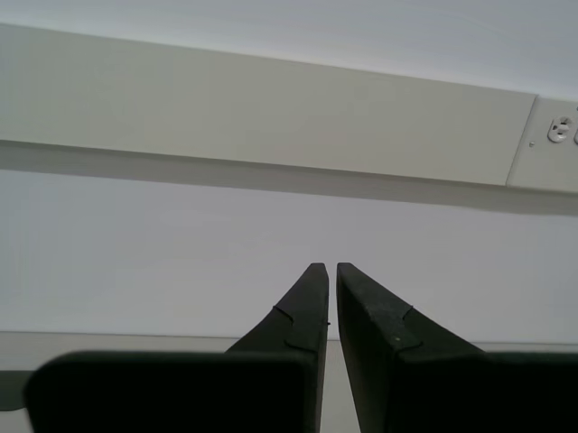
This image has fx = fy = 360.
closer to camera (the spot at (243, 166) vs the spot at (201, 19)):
spot at (201, 19)
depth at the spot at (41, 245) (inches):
20.4
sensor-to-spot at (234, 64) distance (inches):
16.6
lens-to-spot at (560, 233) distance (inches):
25.0
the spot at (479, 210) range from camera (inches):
23.5
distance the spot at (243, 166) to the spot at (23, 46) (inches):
11.0
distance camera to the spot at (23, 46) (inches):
15.2
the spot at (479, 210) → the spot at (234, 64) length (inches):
17.9
